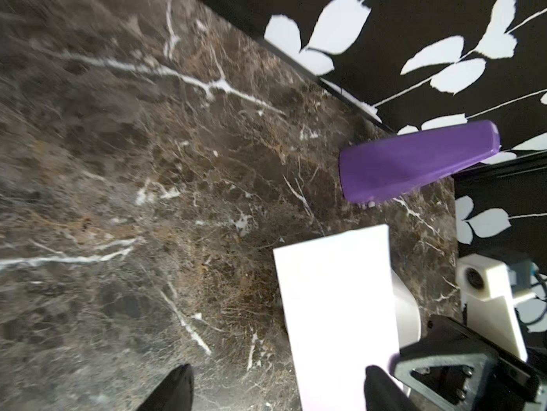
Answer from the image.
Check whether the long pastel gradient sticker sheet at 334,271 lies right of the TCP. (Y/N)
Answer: Y
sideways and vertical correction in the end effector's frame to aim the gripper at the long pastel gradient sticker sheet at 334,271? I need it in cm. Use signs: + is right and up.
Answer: [4.9, -3.4]
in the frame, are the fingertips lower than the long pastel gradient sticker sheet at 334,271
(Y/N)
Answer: Y
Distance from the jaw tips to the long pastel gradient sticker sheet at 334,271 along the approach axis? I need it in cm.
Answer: 10.8
